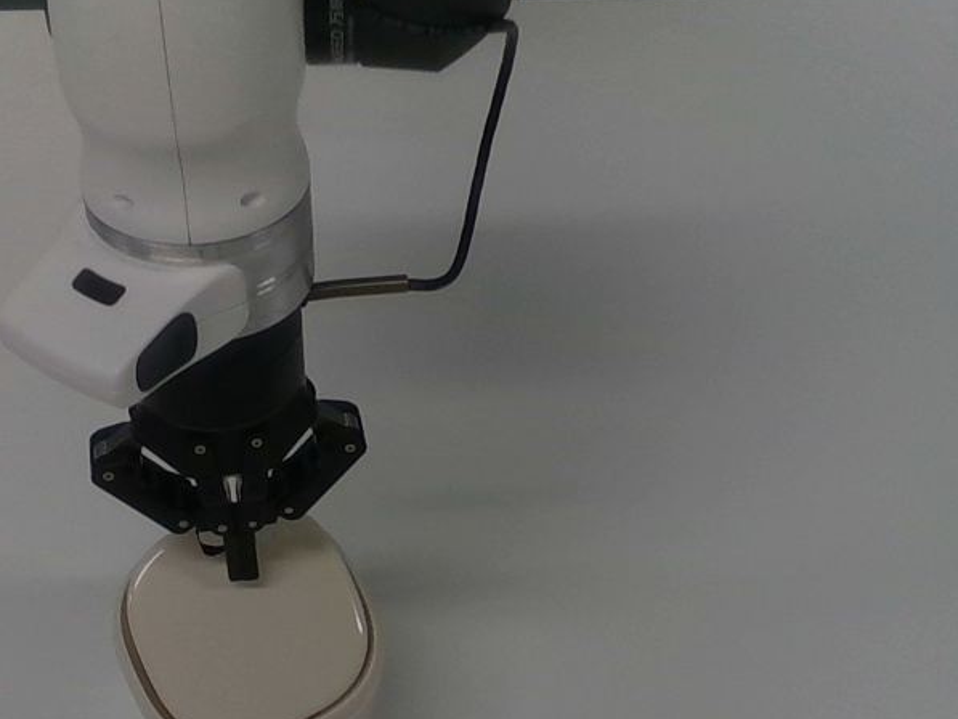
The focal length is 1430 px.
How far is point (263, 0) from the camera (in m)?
0.469
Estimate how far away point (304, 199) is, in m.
0.541
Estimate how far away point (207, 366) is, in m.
0.575
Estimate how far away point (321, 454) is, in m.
0.656
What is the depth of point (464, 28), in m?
0.554
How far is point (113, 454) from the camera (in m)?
0.647
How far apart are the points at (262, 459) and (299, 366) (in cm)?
5.2
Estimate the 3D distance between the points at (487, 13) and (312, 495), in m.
0.231
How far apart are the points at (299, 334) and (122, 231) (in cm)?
9.8
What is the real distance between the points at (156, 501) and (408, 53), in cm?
22.9
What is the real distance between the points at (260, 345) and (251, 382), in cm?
1.8
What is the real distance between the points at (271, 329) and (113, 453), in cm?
11.1
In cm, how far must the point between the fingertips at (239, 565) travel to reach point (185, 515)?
5.9
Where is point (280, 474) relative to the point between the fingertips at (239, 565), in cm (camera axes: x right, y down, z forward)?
2.2, -4.5, -3.3
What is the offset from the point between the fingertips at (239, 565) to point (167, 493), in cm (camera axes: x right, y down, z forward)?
-3.1, -3.5, -3.8
